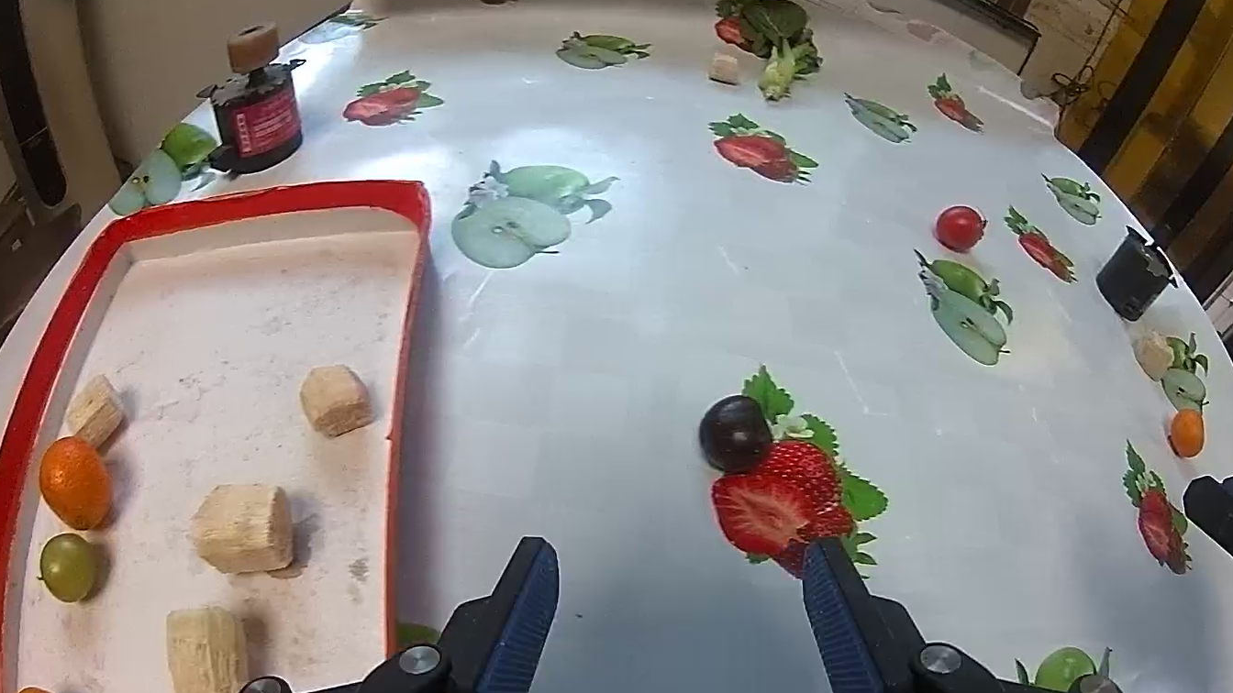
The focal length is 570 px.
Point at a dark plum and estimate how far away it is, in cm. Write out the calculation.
Pixel: (736, 434)
Edges: (718, 401), (749, 470)
Span in the image = √((749 - 718)² + (470 - 401)²) = 76 px
Physical span ≈ 2.8 cm
Distance from the camera = focal length × physical span / span in the image = 570 × 2.8 / 76 = 21.0 cm
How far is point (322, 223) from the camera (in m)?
0.23
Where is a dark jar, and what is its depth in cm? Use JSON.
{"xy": [255, 119], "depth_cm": 23.5}
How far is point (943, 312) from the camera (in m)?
0.31
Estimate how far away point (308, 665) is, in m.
0.14
